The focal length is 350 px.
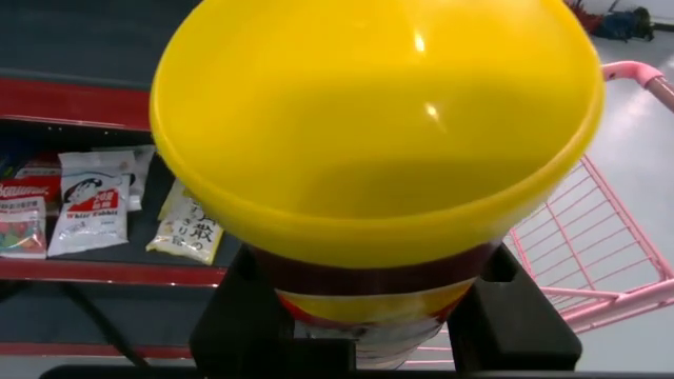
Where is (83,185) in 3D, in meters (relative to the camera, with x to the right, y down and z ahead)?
(-0.507, -0.012, 0.702)

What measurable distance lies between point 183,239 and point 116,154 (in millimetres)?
257

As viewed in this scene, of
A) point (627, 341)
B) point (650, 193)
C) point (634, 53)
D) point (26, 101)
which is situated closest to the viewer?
point (26, 101)

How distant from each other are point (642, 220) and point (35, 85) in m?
2.312

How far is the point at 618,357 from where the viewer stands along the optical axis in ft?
4.016

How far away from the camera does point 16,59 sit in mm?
360

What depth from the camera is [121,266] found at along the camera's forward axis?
2.189 ft

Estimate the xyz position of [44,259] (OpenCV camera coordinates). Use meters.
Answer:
(-0.546, 0.128, 0.655)

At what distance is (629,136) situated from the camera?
2.126 m

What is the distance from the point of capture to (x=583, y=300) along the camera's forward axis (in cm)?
52.2

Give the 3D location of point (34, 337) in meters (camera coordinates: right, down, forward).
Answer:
(-0.794, 0.386, 0.924)

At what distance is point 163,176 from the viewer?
30.94 inches

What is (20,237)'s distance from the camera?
656 millimetres

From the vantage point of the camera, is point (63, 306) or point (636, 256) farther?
point (636, 256)

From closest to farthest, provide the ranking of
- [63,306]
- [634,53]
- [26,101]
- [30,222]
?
1. [26,101]
2. [30,222]
3. [63,306]
4. [634,53]

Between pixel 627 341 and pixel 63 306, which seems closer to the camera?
pixel 63 306

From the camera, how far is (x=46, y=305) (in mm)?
966

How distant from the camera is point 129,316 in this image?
0.975 metres

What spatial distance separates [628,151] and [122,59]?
8.477ft

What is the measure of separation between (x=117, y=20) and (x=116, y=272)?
46.6cm

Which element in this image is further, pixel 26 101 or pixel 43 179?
pixel 43 179

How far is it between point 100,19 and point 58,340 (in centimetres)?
90.0

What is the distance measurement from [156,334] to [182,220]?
462 mm
